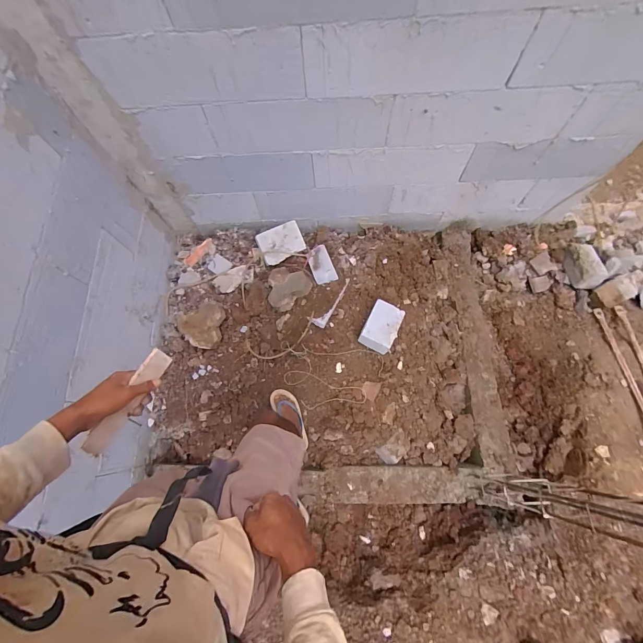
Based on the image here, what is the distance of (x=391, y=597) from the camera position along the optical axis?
112.9 cm

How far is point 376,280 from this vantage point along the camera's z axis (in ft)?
5.244

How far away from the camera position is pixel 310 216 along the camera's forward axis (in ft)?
5.125

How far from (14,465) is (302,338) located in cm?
108.9

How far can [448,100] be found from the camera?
101.5 cm

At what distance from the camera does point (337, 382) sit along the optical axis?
148.5 centimetres

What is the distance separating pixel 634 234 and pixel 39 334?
2.495 meters

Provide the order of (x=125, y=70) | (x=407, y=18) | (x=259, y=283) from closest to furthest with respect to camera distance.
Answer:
1. (x=407, y=18)
2. (x=125, y=70)
3. (x=259, y=283)

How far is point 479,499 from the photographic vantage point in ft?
4.251

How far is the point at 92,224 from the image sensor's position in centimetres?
109.7

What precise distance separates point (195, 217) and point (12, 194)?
0.765 meters

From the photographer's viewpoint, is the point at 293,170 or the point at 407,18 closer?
the point at 407,18

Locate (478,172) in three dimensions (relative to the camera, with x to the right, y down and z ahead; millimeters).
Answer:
(619, -588, 1307)

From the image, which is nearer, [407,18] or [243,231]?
[407,18]

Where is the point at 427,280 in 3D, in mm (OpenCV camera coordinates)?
(517, -200, 1622)

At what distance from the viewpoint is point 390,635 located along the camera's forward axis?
1066mm

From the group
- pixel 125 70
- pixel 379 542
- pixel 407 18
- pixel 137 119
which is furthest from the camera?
pixel 379 542

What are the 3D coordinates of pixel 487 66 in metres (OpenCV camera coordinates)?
(0.461, -0.706, 0.918)

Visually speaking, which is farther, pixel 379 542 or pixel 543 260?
pixel 543 260

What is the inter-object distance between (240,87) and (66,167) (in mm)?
584

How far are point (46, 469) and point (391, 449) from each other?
1197 millimetres

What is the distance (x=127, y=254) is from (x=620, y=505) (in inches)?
78.21

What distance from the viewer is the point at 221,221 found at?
160.6 cm
